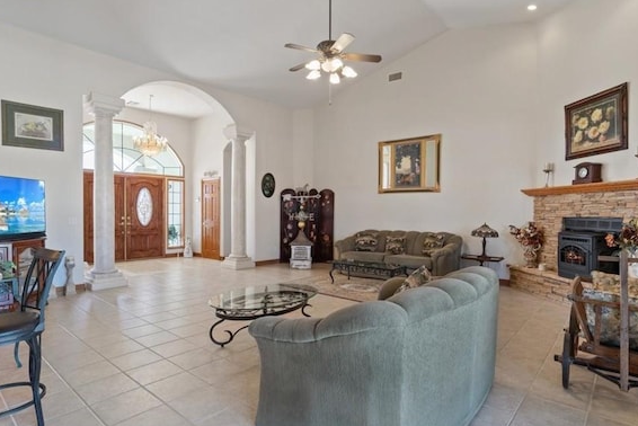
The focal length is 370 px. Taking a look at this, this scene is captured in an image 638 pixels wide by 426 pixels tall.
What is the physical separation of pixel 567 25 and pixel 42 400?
25.0 ft

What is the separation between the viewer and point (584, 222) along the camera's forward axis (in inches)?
211

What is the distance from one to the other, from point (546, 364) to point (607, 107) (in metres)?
3.76

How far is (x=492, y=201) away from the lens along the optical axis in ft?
22.3

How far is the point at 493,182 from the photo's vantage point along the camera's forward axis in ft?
22.2

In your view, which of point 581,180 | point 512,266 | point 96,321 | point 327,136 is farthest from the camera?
point 327,136

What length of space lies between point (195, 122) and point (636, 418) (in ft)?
34.6

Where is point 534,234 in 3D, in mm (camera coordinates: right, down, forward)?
(3492, 359, 6074)

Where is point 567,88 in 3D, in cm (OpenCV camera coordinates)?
(374, -187, 568)

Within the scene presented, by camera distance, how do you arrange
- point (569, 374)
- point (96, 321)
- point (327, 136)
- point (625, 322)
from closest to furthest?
1. point (625, 322)
2. point (569, 374)
3. point (96, 321)
4. point (327, 136)

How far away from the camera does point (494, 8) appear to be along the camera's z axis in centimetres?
604

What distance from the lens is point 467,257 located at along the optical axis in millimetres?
6808

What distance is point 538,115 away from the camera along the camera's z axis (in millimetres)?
6273

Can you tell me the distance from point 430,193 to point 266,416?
20.2 feet

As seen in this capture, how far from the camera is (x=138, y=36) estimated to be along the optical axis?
5678mm

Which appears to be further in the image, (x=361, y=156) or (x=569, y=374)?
(x=361, y=156)

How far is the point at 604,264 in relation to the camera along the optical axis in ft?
16.6

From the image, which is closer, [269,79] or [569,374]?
[569,374]

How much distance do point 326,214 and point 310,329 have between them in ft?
24.0

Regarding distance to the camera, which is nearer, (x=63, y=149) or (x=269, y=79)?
(x=63, y=149)

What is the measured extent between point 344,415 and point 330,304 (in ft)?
11.1

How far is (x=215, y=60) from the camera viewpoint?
21.8 ft

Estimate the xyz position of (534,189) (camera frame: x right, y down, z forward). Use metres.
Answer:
(3.47, -0.37, 6.04)
